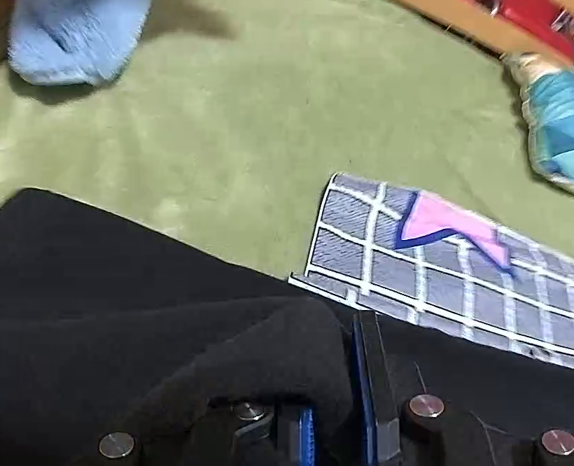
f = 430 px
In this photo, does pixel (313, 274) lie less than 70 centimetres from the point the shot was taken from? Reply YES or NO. YES
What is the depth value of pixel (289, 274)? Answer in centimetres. 27.2 centimetres
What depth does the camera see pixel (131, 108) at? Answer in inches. 13.3 inches
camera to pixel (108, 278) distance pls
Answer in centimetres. 21.5 centimetres
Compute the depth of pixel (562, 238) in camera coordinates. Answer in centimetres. 42.1 centimetres
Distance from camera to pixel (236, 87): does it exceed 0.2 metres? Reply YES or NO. YES
